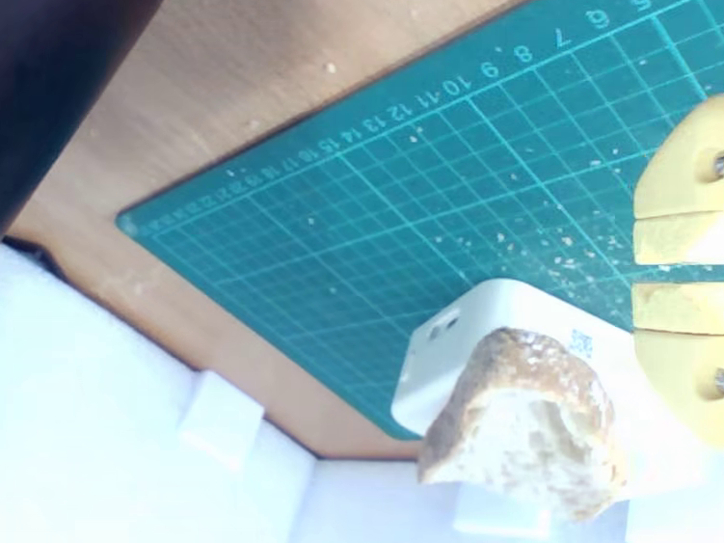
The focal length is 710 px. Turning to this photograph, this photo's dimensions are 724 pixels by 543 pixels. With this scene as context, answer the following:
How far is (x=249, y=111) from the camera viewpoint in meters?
0.354

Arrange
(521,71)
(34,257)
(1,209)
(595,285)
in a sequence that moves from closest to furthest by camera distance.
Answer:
(1,209)
(521,71)
(595,285)
(34,257)

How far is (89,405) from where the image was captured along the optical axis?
1.809 feet

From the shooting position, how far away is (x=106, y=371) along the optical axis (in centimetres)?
56.9

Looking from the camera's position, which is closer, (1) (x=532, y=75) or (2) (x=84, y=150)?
(1) (x=532, y=75)

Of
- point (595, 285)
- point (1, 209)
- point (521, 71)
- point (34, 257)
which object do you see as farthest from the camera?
point (34, 257)

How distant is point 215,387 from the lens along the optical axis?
0.633 m

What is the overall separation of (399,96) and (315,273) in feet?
0.520

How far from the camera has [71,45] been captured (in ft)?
0.637

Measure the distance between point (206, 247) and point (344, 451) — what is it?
0.316 m

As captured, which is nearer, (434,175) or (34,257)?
(434,175)

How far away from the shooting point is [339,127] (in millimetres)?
344

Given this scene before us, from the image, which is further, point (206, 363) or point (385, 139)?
point (206, 363)

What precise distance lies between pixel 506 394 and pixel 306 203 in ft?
0.493

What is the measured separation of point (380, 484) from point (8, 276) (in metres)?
0.377

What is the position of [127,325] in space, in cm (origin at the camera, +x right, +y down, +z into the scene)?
(-20.4, 4.7, 59.8)

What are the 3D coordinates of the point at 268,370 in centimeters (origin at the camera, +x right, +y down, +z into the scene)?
(-7.8, 8.5, 59.5)

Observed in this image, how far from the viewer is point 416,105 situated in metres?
0.322

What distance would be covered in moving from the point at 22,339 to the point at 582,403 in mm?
412

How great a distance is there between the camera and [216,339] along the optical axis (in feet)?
1.898

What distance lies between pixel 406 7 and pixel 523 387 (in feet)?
0.530

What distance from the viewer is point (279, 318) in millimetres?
512

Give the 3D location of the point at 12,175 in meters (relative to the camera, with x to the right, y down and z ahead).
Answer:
(-0.093, -0.026, 0.178)
